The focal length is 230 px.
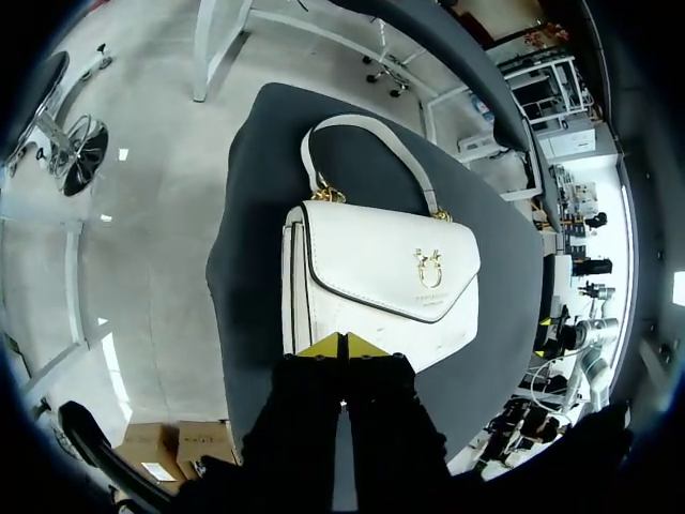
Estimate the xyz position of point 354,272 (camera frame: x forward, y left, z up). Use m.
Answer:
(0.133, -0.007, -0.011)

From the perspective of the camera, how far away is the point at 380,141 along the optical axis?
22.9 centimetres

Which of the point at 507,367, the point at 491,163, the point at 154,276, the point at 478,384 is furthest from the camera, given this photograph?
the point at 491,163

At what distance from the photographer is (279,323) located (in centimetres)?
17.1

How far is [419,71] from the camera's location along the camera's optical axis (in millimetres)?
1440

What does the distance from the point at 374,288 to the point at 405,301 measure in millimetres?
27

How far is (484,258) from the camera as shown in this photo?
0.35 metres

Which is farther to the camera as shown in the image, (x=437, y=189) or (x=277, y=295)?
(x=437, y=189)

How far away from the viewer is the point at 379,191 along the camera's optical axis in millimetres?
227

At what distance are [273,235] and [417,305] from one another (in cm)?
12.1

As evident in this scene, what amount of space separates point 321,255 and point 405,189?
0.17m

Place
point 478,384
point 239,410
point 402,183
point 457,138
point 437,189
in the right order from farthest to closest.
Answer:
point 457,138 → point 478,384 → point 437,189 → point 402,183 → point 239,410

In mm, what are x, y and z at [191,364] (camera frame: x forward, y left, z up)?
(691, 615, -449)

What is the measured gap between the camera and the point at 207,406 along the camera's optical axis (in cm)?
69.6

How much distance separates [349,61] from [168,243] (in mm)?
1566

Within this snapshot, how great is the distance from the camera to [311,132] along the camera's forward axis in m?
0.17

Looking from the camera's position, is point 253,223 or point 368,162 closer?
point 253,223

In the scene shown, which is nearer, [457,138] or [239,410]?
[239,410]

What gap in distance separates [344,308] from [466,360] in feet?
1.08

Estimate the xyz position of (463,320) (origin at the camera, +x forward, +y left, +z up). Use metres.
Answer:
(0.201, -0.124, -0.068)

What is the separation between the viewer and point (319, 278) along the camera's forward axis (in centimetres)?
12.1

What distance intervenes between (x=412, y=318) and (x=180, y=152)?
1.03 meters

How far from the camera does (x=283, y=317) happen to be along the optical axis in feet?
0.52
